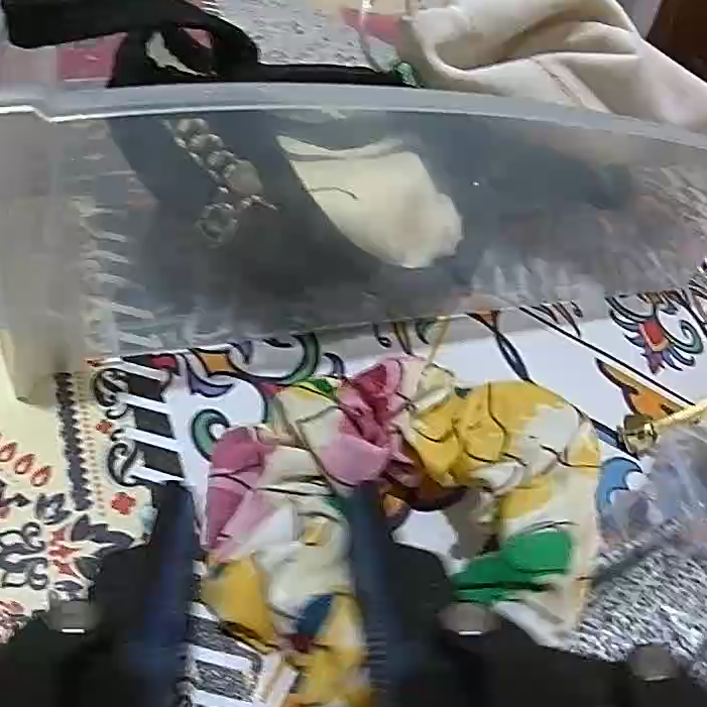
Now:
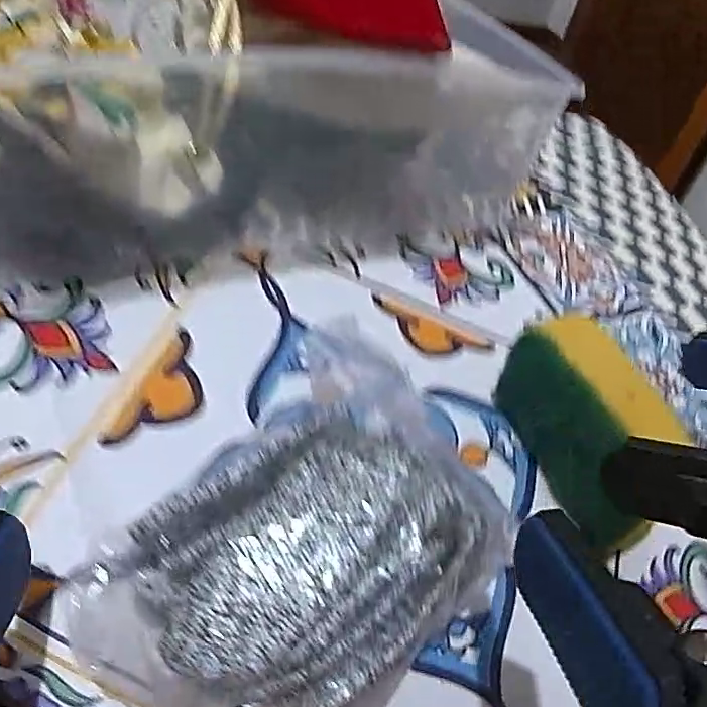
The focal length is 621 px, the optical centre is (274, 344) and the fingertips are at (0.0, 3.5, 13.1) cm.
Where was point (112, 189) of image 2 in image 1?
[360, 232]
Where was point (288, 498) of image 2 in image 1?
[639, 589]
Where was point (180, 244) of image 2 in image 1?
[412, 297]
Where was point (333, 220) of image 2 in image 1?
[548, 276]
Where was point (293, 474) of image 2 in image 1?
[641, 569]
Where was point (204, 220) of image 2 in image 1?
[434, 271]
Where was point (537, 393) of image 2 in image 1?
out of view
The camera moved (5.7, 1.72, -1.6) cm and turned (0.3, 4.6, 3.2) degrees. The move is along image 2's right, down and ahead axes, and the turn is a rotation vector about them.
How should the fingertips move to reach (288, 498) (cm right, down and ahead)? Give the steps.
Same point in image 1: (639, 589)
Lens distortion: too large to triangulate
Depth ~ 11.9 cm
Right of the camera = (x - centre x) * depth / focal length = (288 - 274) * 11.9 / 621 = 0.3 cm
Down from the camera = (y - centre y) * depth / focal length = (498 - 344) * 11.9 / 621 = 3.0 cm
From the fingertips = (right, down, depth) - fingertips = (0.3, 3.0, 11.9) - (0.0, 3.5, 13.1) = (0.3, -0.5, -1.2) cm
Between the fingers? yes
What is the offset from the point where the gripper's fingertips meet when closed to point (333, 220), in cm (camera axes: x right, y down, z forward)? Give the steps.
Same point in image 1: (548, 276)
Lens distortion: too large to triangulate
Depth ~ 20.5 cm
Right of the camera = (x - centre x) * depth / focal length = (333 - 274) * 20.5 / 621 = 1.9 cm
Down from the camera = (y - centre y) * depth / focal length = (220 - 344) * 20.5 / 621 = -4.1 cm
From the fingertips = (right, down, depth) - fingertips = (1.9, -4.1, 20.5) - (0.0, 3.5, 13.1) = (1.9, -7.6, 7.4) cm
Between the fingers? no
